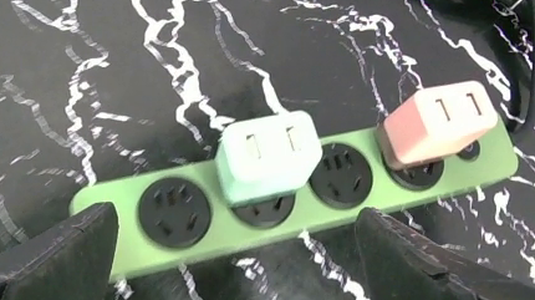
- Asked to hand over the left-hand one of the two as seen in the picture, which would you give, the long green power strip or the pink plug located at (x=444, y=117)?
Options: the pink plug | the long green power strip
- the long green power strip
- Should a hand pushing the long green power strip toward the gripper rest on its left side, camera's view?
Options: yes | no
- yes
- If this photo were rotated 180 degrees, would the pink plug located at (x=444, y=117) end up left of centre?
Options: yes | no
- yes
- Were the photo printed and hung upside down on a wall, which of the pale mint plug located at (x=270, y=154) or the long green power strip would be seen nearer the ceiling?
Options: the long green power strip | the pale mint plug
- the long green power strip
